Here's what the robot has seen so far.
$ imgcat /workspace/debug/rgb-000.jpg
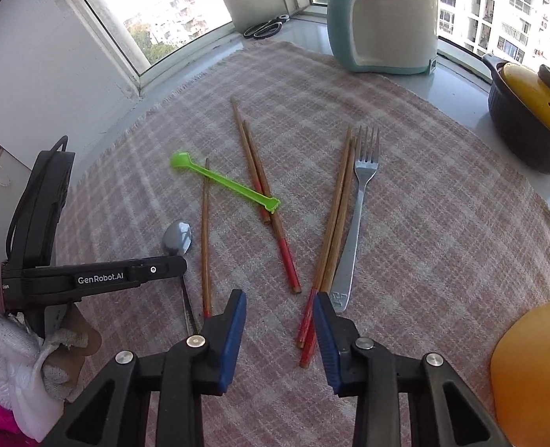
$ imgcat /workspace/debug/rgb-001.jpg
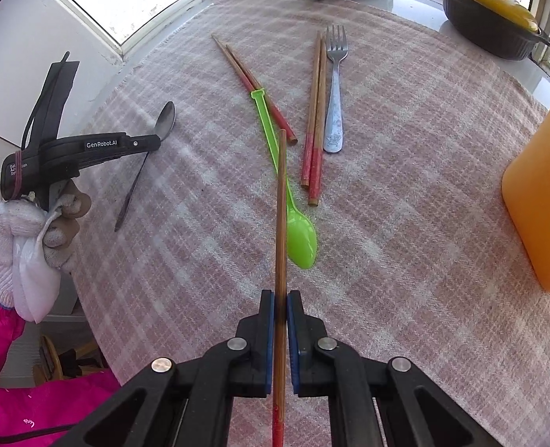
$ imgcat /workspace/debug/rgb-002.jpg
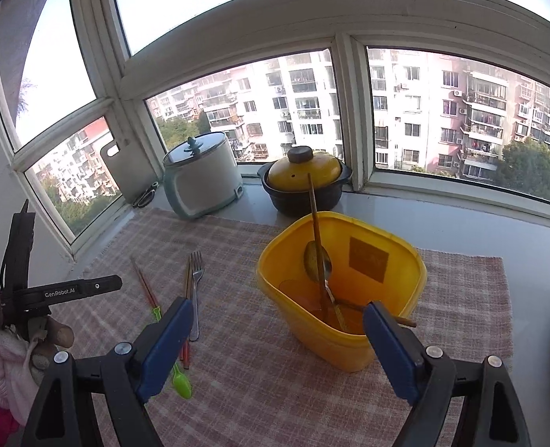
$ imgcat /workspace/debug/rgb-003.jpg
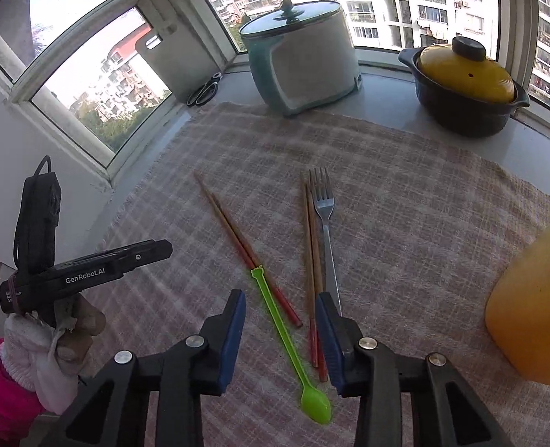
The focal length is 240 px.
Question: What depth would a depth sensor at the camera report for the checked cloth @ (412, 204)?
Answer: Approximately 23.1 centimeters

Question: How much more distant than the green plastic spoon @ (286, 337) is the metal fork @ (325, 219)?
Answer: Approximately 4.1 centimeters

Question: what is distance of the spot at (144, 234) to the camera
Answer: Approximately 36.7 centimeters

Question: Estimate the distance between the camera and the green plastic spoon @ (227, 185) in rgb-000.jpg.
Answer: Approximately 24.6 centimeters

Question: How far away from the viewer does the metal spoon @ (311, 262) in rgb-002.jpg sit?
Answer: Approximately 27.1 centimeters

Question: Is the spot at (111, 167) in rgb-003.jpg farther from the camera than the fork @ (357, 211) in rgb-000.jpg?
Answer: Yes

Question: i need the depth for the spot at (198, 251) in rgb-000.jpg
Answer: Approximately 22.7 centimeters

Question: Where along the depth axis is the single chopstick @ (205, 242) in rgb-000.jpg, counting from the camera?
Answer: Approximately 22.6 centimeters

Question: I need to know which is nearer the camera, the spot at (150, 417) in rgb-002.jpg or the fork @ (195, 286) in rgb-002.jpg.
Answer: The spot at (150, 417) in rgb-002.jpg

